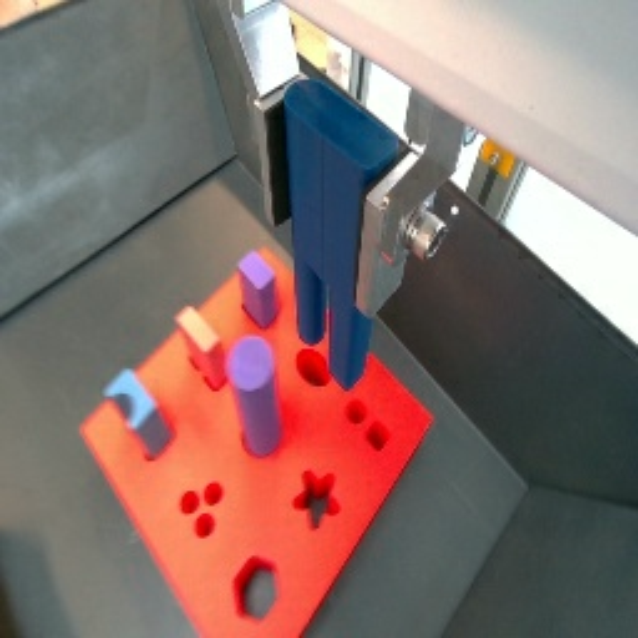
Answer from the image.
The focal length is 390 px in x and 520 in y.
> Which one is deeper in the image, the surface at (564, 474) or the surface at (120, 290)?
surface at (120, 290)
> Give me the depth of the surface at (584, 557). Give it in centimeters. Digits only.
31.0
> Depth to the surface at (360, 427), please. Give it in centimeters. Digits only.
35.7
